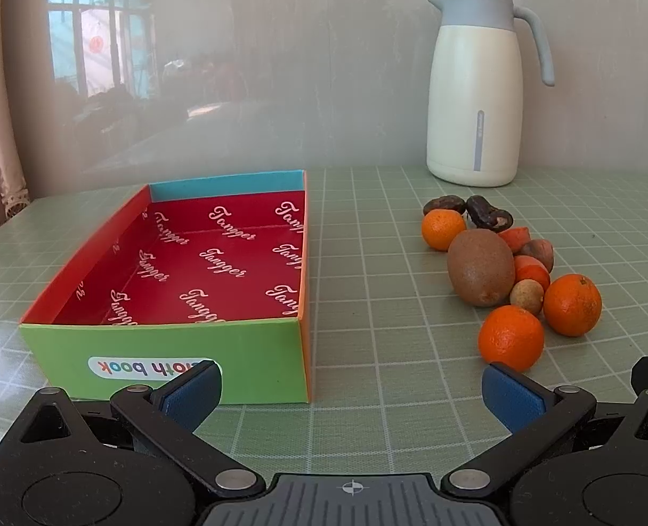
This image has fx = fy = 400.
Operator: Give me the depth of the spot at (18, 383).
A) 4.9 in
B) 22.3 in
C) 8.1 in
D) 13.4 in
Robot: C) 8.1 in
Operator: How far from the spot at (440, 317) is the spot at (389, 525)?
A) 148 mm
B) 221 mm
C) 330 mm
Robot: B) 221 mm
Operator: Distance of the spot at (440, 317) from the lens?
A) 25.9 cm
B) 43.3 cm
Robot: A) 25.9 cm
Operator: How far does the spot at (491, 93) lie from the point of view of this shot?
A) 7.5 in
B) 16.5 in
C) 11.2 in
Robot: B) 16.5 in
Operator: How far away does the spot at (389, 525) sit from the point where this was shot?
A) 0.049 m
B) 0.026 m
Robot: A) 0.049 m
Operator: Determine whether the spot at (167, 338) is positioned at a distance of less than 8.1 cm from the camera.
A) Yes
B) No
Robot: B) No
